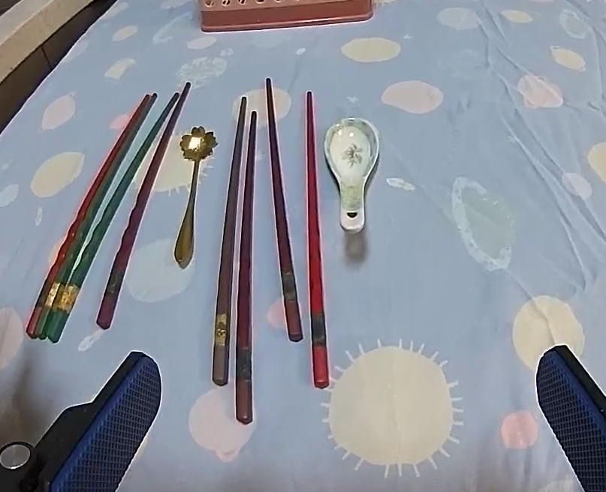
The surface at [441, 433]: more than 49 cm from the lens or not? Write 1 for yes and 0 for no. 0
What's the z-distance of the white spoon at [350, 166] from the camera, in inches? 12.3 in.
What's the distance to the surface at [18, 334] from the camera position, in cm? 26.8 cm.
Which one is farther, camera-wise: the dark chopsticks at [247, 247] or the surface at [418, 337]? The dark chopsticks at [247, 247].
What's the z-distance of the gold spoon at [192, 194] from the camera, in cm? 31.8 cm.
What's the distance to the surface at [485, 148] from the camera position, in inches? 12.2 in.
